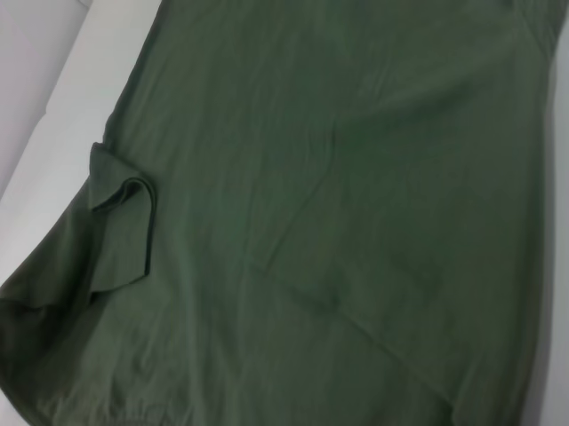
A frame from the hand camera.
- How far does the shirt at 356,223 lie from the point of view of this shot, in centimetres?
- ~29.4 centimetres
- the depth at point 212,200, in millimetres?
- ~408 millimetres
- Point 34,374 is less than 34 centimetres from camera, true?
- nope
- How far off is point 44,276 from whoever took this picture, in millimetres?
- ~506 millimetres
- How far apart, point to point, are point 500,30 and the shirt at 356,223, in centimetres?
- ~12.3 centimetres
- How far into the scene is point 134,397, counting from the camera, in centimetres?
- ~37.0 centimetres
